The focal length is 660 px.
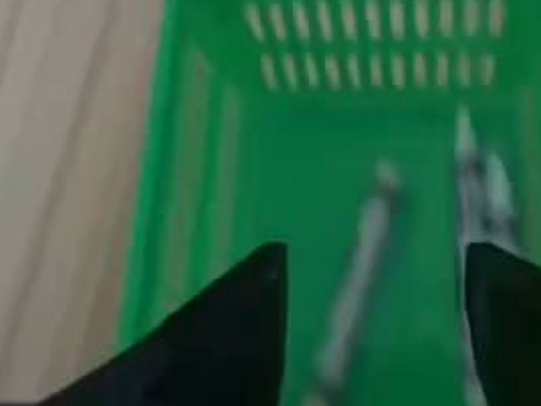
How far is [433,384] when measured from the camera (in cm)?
18.4

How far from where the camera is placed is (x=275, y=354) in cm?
9.2

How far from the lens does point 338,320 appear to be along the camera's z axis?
190 millimetres

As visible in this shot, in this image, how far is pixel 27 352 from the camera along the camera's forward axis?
0.693 feet

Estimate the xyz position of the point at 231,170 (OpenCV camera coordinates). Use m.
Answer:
(-0.012, -0.010, 0.207)

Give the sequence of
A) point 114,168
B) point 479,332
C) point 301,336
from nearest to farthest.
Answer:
point 479,332 < point 301,336 < point 114,168

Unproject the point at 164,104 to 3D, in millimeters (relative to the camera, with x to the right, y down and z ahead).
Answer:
(-25, -24, 161)

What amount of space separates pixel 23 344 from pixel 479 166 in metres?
0.151

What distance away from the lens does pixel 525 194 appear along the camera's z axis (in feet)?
0.610

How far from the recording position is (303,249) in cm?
20.6

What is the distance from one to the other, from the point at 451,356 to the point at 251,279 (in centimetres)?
11.5

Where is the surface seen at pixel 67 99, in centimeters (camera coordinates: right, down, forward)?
(-7.0, -3.6, 23.4)

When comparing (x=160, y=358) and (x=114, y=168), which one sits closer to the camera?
(x=160, y=358)

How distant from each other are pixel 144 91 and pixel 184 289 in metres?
0.080

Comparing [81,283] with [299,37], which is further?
[81,283]

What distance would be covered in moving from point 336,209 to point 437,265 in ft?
0.117

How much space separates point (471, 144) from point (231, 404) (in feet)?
0.493

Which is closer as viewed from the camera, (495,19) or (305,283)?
(495,19)

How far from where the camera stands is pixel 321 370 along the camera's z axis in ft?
0.616

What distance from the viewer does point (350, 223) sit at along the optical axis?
20.3 centimetres

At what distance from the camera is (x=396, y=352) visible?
0.618 feet

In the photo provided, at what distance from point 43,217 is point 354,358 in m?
0.112

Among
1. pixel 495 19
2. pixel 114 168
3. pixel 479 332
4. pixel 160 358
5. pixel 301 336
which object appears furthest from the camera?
pixel 114 168
